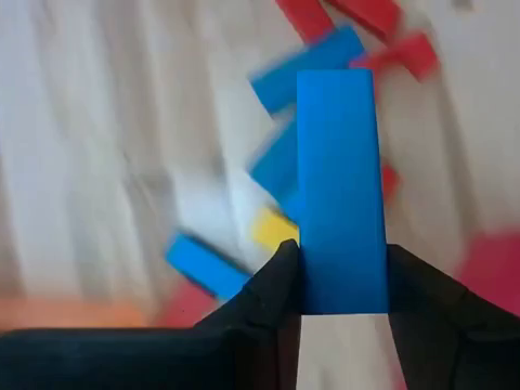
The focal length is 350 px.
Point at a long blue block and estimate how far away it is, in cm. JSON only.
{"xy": [340, 187], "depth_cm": 10.1}
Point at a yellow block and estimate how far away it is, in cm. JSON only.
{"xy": [275, 229], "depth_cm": 26.4}
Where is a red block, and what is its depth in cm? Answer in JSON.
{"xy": [313, 16], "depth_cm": 26.9}
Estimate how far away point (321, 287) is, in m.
0.095
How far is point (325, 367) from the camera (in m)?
0.281
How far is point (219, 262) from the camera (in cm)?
26.4
